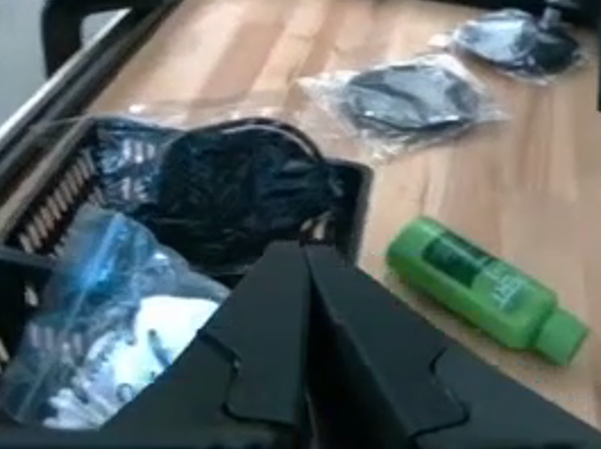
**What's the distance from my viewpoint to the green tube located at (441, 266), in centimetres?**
I'd estimate 37 cm.

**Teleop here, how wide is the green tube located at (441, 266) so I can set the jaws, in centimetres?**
Approximately 3 cm.

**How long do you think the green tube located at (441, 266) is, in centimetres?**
10 cm, roughly.

